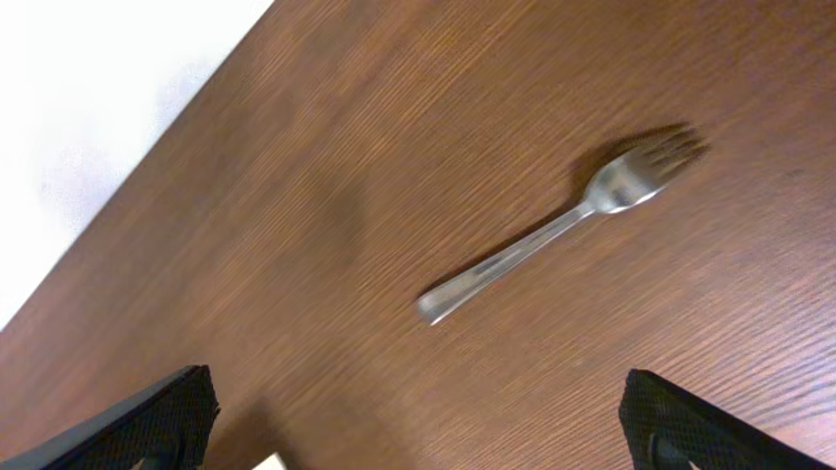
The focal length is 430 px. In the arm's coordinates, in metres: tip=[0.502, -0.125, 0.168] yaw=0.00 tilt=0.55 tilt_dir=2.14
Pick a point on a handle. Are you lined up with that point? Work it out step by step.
Handle: at (453, 293)
Going straight down, the gripper lands at: (503, 298)
Gap right in the image ≈ -0.031 m
Gap up in the image ≈ 0.002 m
Image right, in the arm's axes = (cos(yaw), sin(yaw)) = (cos(0.00), sin(0.00)) = (1.000, 0.000)
Image up, in the arm's axes = (-sin(yaw), cos(yaw)) = (0.000, 1.000)
Move = gap right * image right + gap up * image up = -0.031 * (1.000, 0.000) + 0.002 * (0.000, 1.000) = (-0.031, 0.002) m
Target = tip + move = (0.502, -0.125) + (-0.031, 0.002) = (0.471, -0.123) m
Length of the move = sqrt((-0.031)^2 + 0.002^2) = 0.031 m
Lined up (within 0.02 m)? 0.031 >= 0.02, so no
